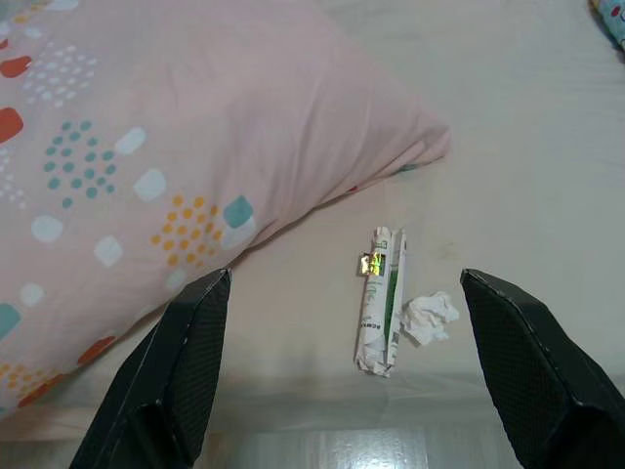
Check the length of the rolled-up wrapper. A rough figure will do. about 0.14 m
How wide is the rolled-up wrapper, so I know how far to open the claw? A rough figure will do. about 0.03 m
